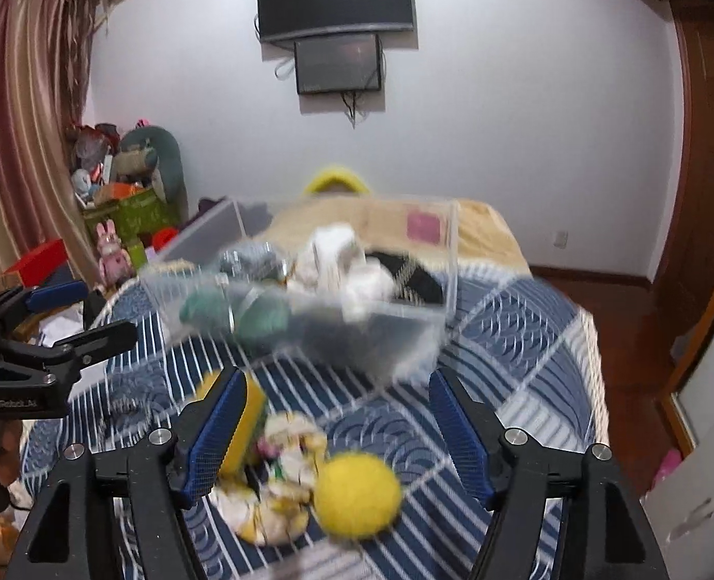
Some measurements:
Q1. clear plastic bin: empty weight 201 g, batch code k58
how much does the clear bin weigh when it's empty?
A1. the clear bin weighs 201 g when empty.

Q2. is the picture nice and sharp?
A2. no, it's rather soft and blurry, especially around the things on the table.

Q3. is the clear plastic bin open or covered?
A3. open, with no lid on

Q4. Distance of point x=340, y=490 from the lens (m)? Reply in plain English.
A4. That's 0.137 meters.

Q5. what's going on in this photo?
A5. black gripper jaws with blue pads are over a table with a patterned blue and white cloth, where a clear plastic bin of assorted items sits behind a yellow ball, a yellow block and a floral cloth.

